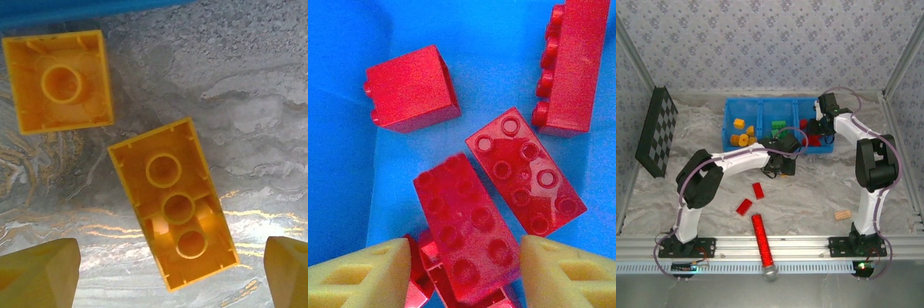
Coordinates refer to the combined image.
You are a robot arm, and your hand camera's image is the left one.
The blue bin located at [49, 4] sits 3 in from the gripper's fingertips.
